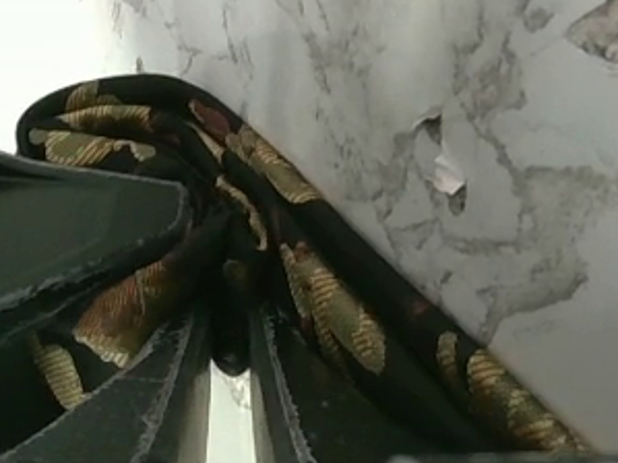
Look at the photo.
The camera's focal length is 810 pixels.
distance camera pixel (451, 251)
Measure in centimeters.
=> The camera is separated from pixel (451, 251) by 10.2 cm.
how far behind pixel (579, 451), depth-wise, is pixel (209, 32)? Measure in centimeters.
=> Pixel (209, 32) sits deeper in the scene than pixel (579, 451), by 4.8 cm.
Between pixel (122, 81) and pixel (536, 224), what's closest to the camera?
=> Between pixel (122, 81) and pixel (536, 224), the lens is nearest to pixel (536, 224).
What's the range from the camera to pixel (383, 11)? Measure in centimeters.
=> Pixel (383, 11) appears at a camera distance of 9.7 cm.
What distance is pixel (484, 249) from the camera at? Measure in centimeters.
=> By my estimate, pixel (484, 249) is 9.6 cm from the camera.
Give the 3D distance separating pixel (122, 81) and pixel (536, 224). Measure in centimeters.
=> Measured in 3D, the distance from pixel (122, 81) to pixel (536, 224) is 10.0 cm.
